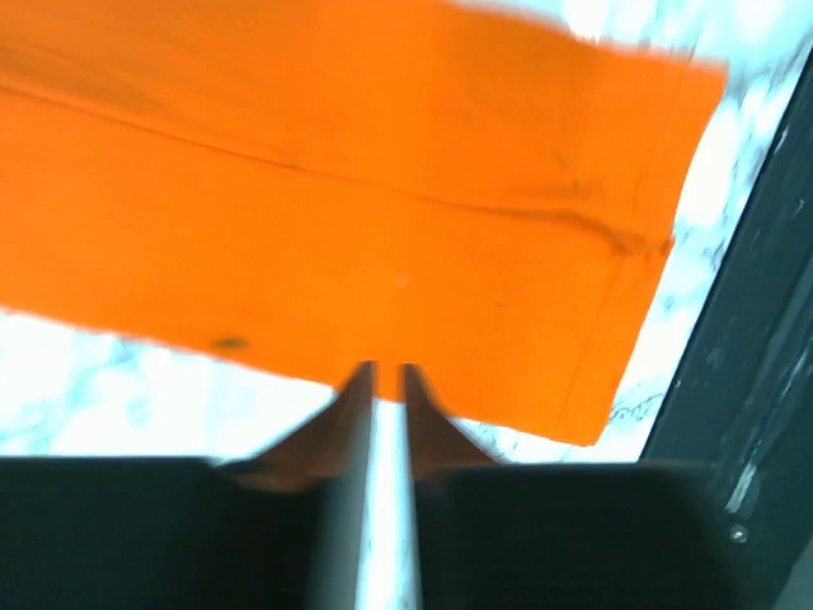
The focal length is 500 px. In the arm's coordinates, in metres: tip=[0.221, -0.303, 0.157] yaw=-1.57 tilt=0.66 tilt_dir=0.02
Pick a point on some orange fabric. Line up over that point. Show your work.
Orange fabric: at (332, 183)
Where the gripper would land: (401, 302)
Error right in the image: about -0.032 m
Error up in the image: about 0.059 m
Image right, in the arm's axes = (cos(yaw), sin(yaw)) = (cos(-1.57), sin(-1.57)) = (0.001, -1.000)
Image up, in the arm's axes = (-sin(yaw), cos(yaw)) = (1.000, 0.001)
Move = error right * image right + error up * image up = -0.032 * (0.001, -1.000) + 0.059 * (1.000, 0.001) = (0.059, 0.032) m
New position = tip + move = (0.221, -0.303) + (0.059, 0.032) = (0.280, -0.271) m
Length of the move = sqrt(0.059^2 + 0.032^2) = 0.067 m
Lined up already (within 0.02 m)? 0.067 >= 0.02, so no
